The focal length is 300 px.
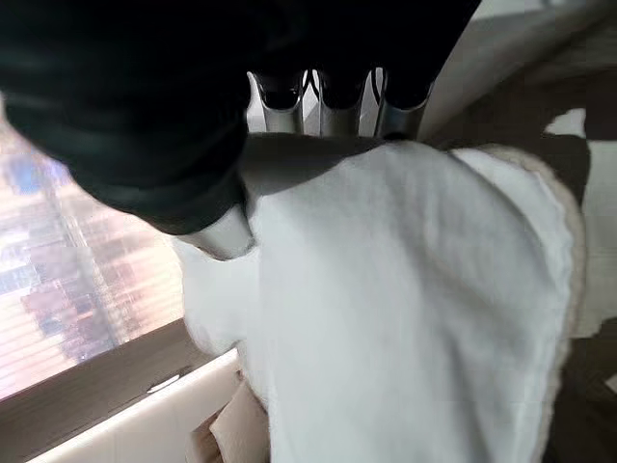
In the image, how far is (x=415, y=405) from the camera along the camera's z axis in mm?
93

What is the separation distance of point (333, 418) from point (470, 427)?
39mm

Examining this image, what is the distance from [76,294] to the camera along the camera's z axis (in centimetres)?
128.0

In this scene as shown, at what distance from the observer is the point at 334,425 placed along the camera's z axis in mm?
98

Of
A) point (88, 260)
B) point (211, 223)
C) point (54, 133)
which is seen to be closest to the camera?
point (54, 133)

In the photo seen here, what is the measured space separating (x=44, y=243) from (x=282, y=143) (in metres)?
1.449

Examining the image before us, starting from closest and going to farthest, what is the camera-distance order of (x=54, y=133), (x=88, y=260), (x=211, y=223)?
(x=54, y=133) < (x=211, y=223) < (x=88, y=260)

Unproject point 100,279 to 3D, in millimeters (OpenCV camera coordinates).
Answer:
(-829, 142, 1323)

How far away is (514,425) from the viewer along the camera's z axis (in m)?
0.088

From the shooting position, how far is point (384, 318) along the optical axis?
0.089 metres

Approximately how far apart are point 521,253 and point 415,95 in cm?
6.2

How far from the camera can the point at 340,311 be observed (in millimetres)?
89

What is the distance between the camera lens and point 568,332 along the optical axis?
9.3 centimetres

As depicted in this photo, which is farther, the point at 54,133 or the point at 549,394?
the point at 549,394

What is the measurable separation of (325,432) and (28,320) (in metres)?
1.529

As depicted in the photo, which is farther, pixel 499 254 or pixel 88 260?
pixel 88 260

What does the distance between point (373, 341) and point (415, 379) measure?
0.052 feet

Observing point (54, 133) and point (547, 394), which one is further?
point (547, 394)

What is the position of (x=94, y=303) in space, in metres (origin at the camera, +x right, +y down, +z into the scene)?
(-0.853, 0.246, 1.322)

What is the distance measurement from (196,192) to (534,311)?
105 mm

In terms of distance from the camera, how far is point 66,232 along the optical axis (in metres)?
1.225

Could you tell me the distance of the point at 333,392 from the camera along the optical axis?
0.100 metres

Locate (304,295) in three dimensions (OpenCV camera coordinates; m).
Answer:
(0.003, 0.015, 0.094)
